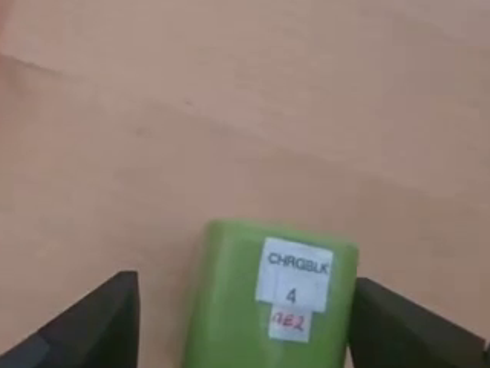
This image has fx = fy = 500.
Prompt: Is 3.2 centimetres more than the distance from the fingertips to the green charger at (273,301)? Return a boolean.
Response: True

